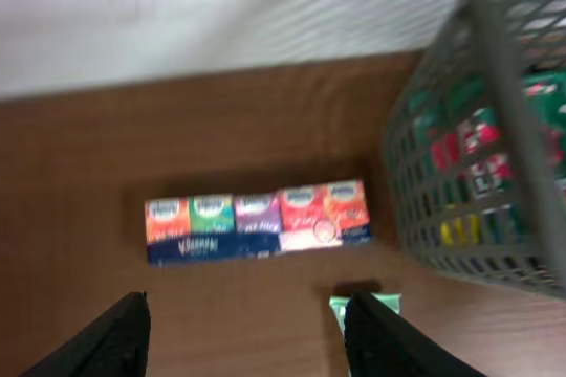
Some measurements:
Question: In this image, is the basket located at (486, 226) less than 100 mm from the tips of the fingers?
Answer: No

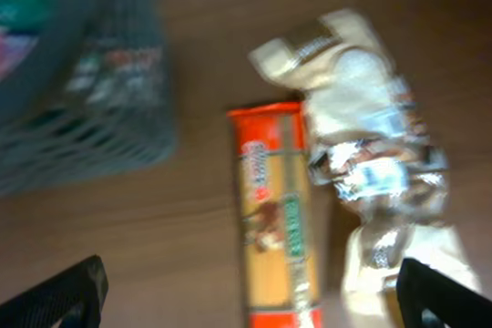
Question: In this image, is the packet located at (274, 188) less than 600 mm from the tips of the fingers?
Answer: Yes

